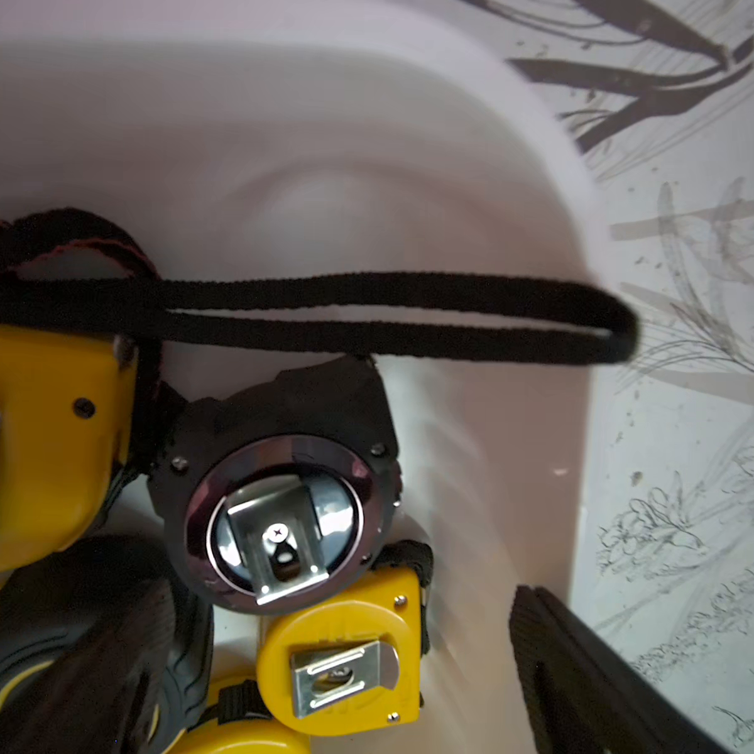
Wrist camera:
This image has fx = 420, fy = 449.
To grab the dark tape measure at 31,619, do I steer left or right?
left
